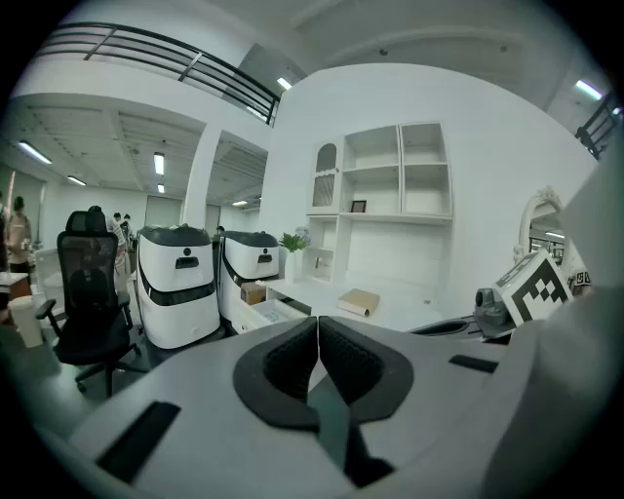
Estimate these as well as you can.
1. How far is the point at 186,252 from where the picture was taken, in inches? Round it.
About 32 inches.
2. Tell me which of the point at 384,320 and the point at 415,194 sits nearer to the lens.
The point at 384,320.
3. Distance of the point at 253,136 from the lens, in inches? Round it.
About 70 inches.
4. Check: the point at 316,272 nearer than 19 inches to camera? (yes/no)
No.
5. farther from camera: the point at 328,187 or the point at 219,172?
The point at 219,172.
6. Estimate how far the point at 415,194 lies from the point at 316,272 in the physical scene. [inches] Round it.
About 37 inches.
